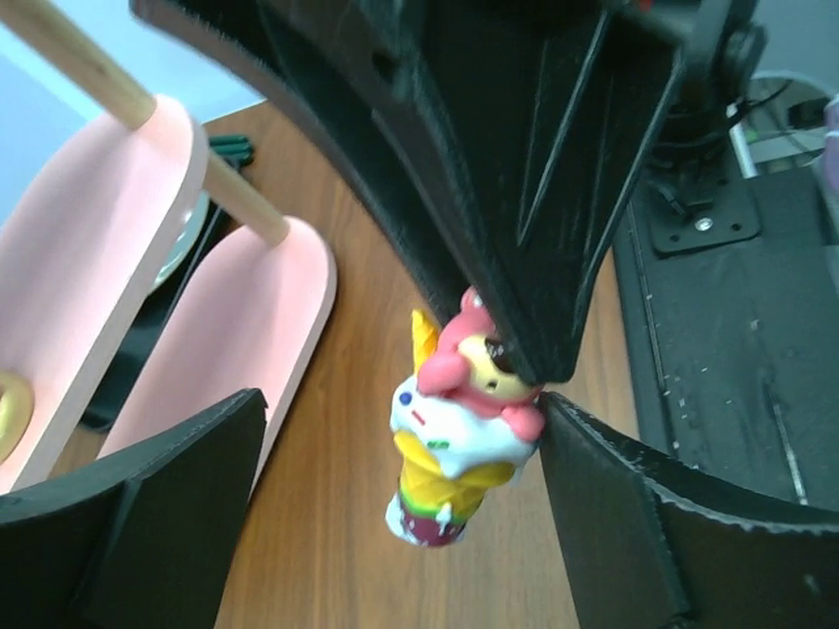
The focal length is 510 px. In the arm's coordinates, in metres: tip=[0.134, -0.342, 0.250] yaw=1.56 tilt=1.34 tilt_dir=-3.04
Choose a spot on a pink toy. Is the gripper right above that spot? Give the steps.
Pink toy: at (469, 372)
Spot straight below the gripper: (558, 502)
Offset right in the picture ≈ 0.028 m (measured in the arm's xy plane; from this camera angle, the point appears left of the landing spot)
Offset up in the picture ≈ -0.001 m
Picture right, in the arm's axes = (cos(yaw), sin(yaw)) = (cos(1.56), sin(1.56)) = (0.011, 1.000)
Picture up, in the arm's axes = (-sin(yaw), cos(yaw)) = (-1.000, 0.011)
Move = offset right * picture right + offset up * picture up = 0.028 * (0.011, 1.000) + (-0.001) * (-1.000, 0.011) = (0.001, 0.028) m
Target = tip + move = (0.134, -0.342) + (0.001, 0.028) = (0.135, -0.314) m
Distance to move = sqrt(0.001^2 + 0.028^2) = 0.028 m
Lined up (within 0.02 m)? 0.028 >= 0.02, so no
